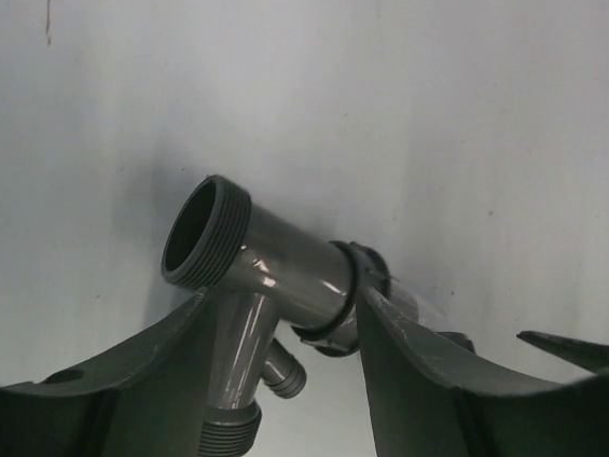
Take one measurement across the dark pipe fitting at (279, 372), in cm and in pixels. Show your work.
Actual span: about 2.0 cm
Endpoints: (267, 385), (294, 358)
Span in the image = sqrt((294 - 267)^2 + (385 - 358)^2) = 38 px
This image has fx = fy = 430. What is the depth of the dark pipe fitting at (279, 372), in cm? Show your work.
Distance from the camera = focal length * actual span / span in the image = 430 * 2.0 / 38 = 22.6 cm
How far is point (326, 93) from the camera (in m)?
0.269
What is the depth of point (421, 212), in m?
0.316
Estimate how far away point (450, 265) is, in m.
0.333
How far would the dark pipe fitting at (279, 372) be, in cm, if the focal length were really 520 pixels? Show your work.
Distance from the camera = focal length * actual span / span in the image = 520 * 2.0 / 38 = 27.4 cm
